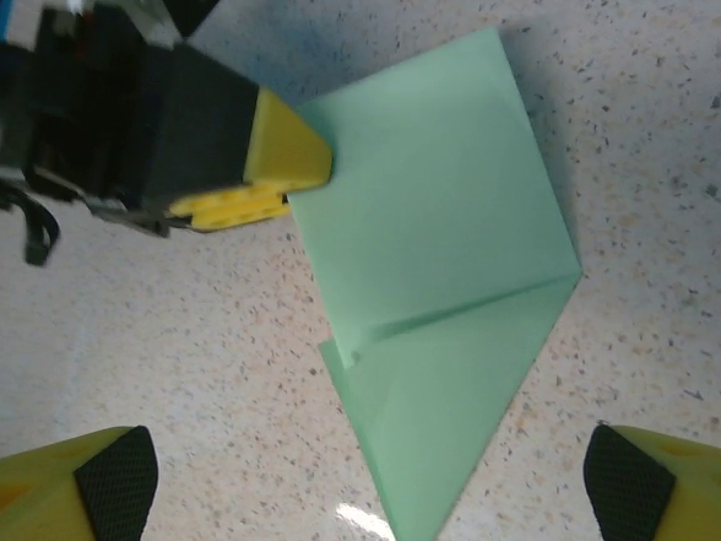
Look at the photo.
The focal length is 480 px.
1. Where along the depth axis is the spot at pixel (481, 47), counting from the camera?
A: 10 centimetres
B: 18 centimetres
B
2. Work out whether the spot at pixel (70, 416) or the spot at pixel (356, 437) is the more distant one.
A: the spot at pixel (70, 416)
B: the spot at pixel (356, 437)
A
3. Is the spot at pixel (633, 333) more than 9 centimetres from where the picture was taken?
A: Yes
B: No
A
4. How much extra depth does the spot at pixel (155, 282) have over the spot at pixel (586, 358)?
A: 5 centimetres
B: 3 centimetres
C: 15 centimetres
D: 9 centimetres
C
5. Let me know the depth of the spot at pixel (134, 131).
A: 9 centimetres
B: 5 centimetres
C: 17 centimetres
C
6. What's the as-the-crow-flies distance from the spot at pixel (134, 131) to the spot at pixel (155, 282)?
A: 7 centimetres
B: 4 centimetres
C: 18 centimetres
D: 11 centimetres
C
